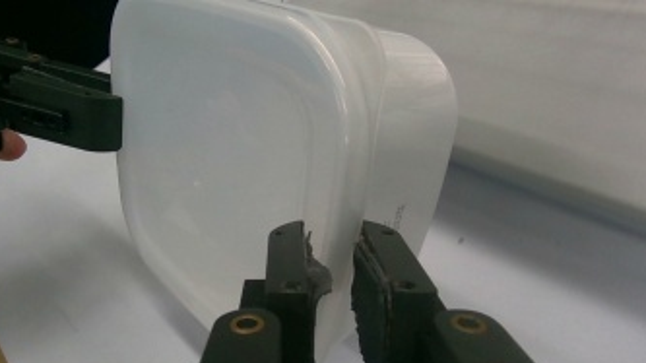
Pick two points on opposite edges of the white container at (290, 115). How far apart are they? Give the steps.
True size ~ 13.0 cm
Opposite edges: (125, 136), (430, 213)
Size in pixels = sqrt((430 - 125)**2 + (213 - 136)**2) = 315 px
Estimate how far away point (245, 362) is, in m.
0.060
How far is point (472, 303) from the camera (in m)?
0.196
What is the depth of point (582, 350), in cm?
17.1
